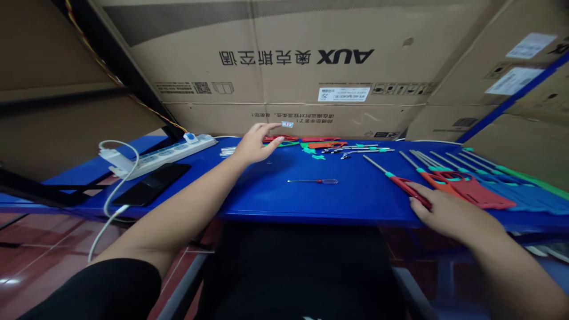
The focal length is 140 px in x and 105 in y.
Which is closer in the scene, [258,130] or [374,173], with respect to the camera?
[258,130]

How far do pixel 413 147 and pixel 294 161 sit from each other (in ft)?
1.470

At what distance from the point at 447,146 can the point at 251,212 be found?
0.741 meters

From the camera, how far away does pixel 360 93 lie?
1.379ft

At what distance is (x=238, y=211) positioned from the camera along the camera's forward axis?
32.9 cm

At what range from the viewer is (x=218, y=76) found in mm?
403

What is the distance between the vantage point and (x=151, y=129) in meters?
0.471

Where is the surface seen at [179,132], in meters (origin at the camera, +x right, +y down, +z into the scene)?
(-0.444, -0.148, 0.577)

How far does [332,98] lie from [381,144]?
0.963 feet

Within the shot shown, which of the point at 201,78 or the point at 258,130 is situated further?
the point at 201,78

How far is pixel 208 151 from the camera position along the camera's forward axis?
534 millimetres

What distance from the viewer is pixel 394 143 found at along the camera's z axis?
0.544 meters

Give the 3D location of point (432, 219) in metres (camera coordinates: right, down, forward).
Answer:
(0.252, 0.138, 0.253)

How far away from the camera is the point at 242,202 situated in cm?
33.9

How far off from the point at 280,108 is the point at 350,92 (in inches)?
8.61

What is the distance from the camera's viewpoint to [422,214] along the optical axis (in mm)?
271

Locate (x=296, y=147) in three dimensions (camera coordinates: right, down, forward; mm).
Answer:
(26, -56, 504)

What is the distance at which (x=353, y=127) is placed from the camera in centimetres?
52.7

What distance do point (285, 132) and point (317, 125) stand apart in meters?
0.130

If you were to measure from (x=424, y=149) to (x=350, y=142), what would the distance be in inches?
9.97
